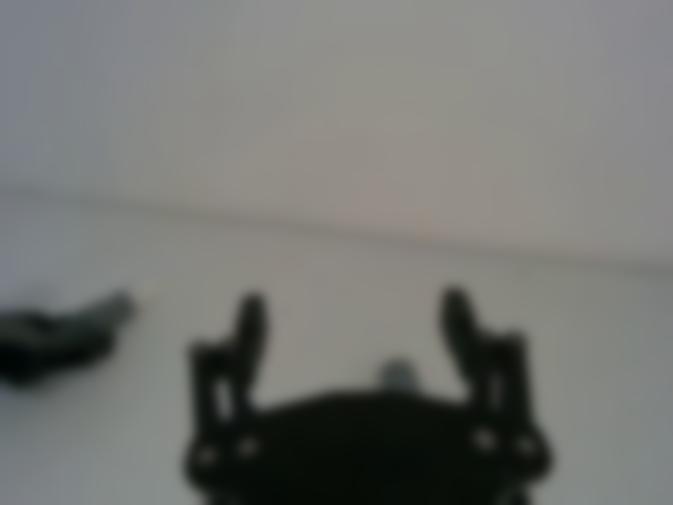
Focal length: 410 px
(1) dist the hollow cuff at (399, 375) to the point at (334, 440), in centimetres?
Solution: 20.4
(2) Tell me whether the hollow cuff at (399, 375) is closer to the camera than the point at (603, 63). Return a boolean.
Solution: true
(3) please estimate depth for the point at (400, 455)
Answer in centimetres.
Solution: 10.0
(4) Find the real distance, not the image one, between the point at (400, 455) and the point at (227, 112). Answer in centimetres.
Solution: 42.3
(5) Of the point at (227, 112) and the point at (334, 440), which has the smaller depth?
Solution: point at (334, 440)
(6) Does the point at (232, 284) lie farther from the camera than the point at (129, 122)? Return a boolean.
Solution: false
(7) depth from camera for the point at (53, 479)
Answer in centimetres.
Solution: 24.9
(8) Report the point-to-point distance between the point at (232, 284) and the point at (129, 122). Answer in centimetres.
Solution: 23.7
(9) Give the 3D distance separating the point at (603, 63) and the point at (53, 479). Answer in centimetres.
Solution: 51.9
